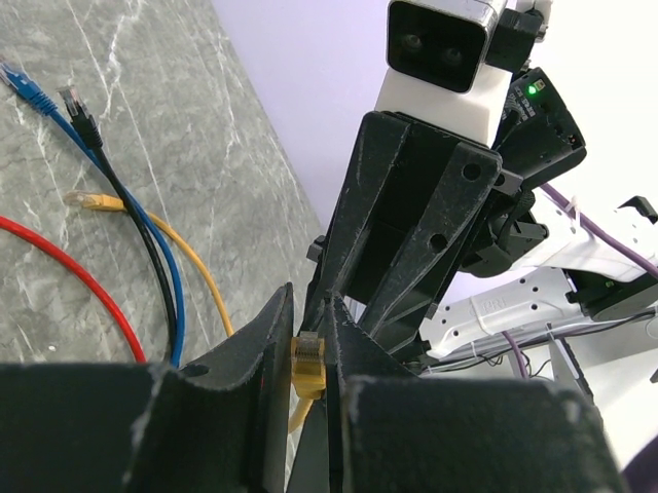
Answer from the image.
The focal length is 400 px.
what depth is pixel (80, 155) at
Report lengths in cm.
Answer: Roughly 30.6 centimetres from the viewpoint.
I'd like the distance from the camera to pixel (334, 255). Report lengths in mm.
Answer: It's 175 millimetres away.
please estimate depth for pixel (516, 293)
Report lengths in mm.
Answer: 504 millimetres.
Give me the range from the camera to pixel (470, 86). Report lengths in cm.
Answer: About 17.3 centimetres.
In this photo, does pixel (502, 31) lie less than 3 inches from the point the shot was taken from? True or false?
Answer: False.
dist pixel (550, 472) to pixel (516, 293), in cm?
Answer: Looks like 52.6 centimetres.
